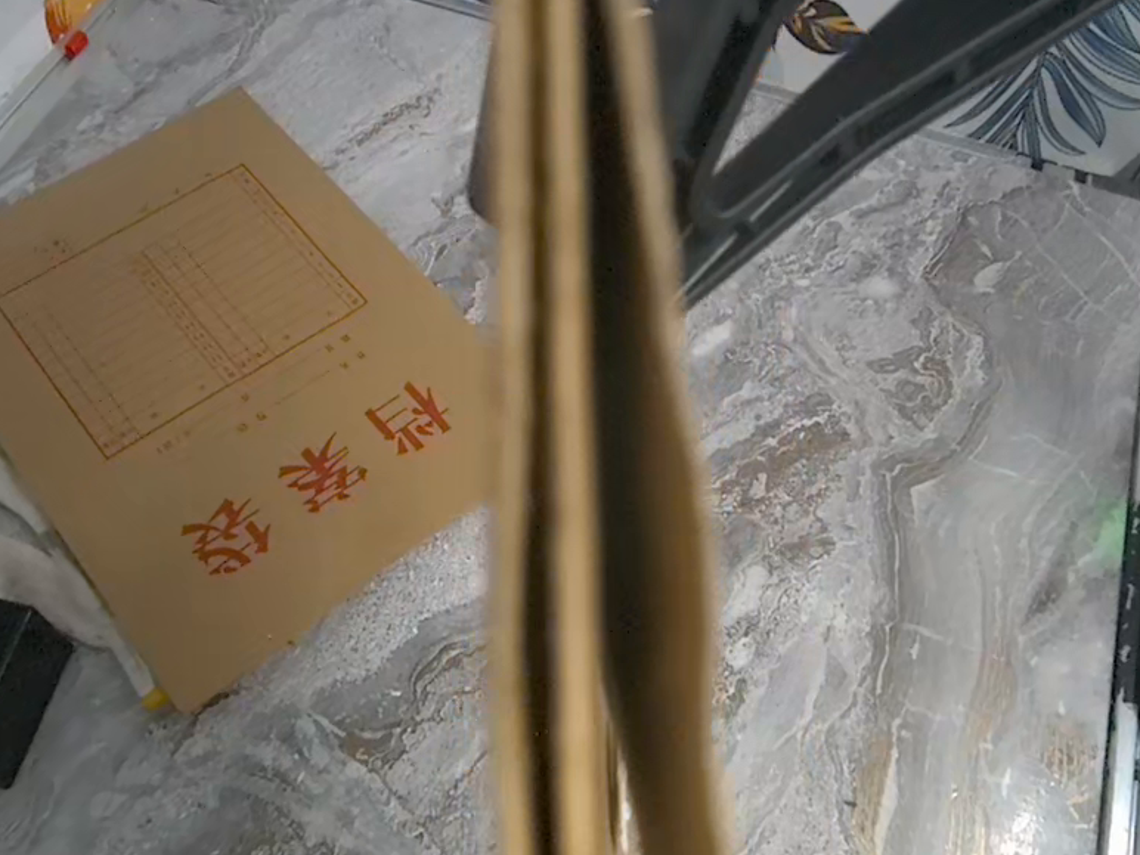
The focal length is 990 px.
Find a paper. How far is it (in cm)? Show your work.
Pixel: (219, 371)
Opposite edges: (34, 497), (402, 255)
Apparent size = √((402 − 34)² + (497 − 255)²) = 440 px
True size ≈ 23.5 cm
Distance = focal length × true size / apparent size = 990 × 23.5 / 440 = 52.9 cm
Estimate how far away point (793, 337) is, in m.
0.59
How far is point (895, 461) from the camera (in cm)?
54.9
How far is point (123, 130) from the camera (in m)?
0.64
